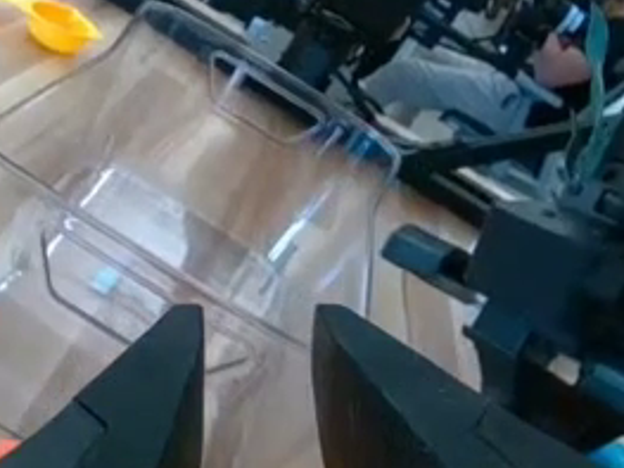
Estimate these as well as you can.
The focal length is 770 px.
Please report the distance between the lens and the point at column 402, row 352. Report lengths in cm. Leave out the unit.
9.2
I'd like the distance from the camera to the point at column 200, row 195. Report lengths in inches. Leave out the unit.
20.1
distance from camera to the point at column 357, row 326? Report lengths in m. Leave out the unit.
0.100
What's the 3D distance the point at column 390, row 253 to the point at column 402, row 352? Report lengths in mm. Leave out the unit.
284
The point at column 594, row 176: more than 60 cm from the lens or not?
no
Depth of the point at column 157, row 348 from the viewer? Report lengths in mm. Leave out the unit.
88
